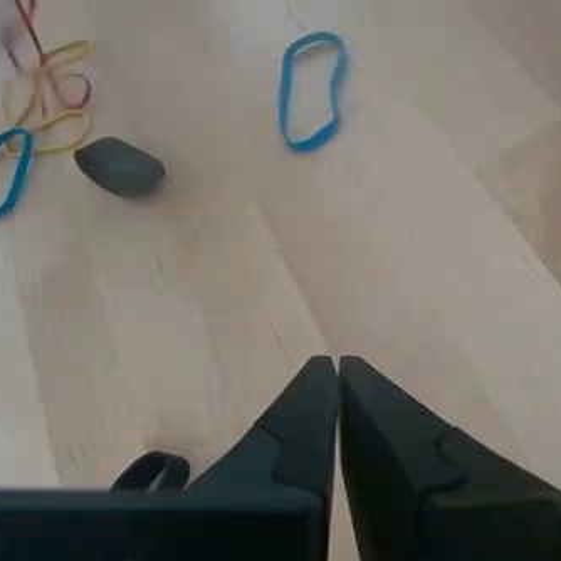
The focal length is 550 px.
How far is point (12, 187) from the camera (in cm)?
33.1
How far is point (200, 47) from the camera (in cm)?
32.6
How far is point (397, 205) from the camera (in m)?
0.247
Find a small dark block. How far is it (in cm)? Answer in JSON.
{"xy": [125, 170], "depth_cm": 28.6}
